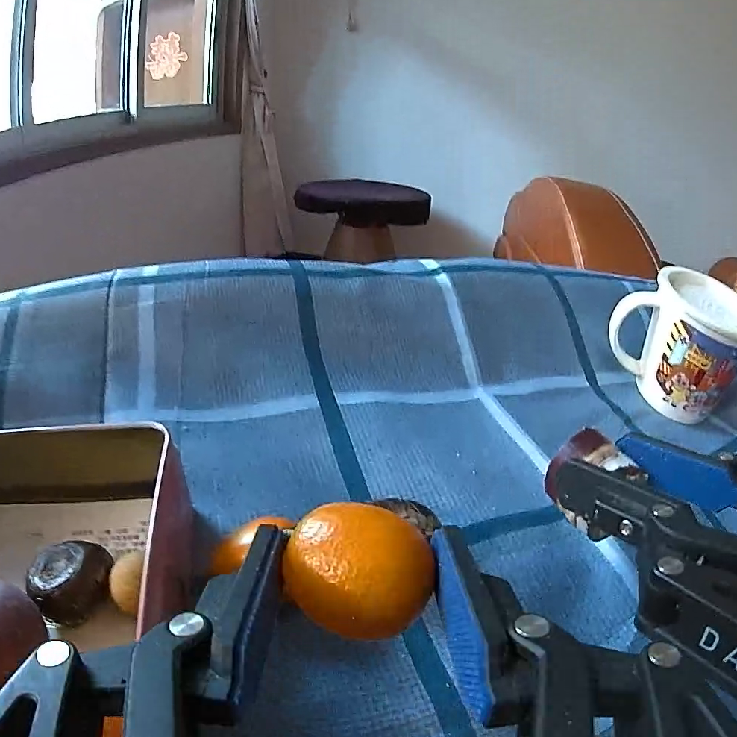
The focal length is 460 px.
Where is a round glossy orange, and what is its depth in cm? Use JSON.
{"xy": [359, 570], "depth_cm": 10.2}
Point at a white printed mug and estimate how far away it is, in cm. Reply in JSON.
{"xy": [704, 331], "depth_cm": 24.3}
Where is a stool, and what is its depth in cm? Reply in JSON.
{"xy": [368, 209], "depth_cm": 180.7}
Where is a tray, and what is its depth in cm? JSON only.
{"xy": [115, 462], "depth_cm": 19.1}
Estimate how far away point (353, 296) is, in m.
0.304
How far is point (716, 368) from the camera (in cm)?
25.1
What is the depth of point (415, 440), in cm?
25.4
